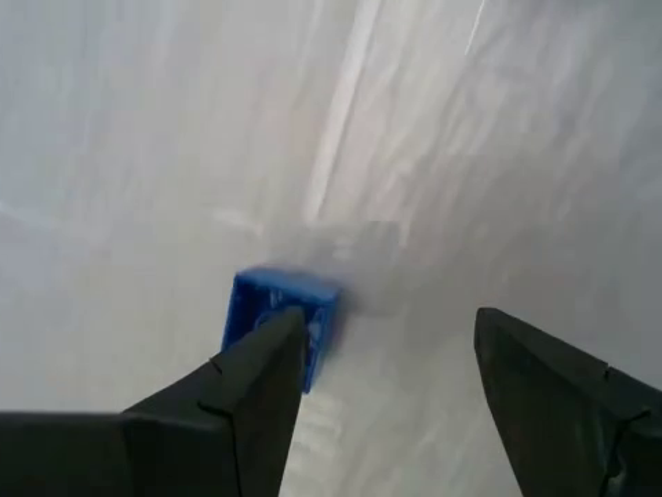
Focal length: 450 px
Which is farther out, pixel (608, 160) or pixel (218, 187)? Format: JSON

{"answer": "pixel (218, 187)"}

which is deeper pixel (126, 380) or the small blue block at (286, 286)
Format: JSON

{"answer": "pixel (126, 380)"}

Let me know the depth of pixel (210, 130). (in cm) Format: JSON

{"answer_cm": 16.0}

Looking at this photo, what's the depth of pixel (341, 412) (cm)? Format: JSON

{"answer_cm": 16.2}

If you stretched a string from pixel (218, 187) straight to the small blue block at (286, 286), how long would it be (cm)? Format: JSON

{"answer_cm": 4.7}

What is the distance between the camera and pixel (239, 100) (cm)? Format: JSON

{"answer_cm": 15.6}

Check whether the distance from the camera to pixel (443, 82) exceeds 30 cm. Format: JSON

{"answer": false}

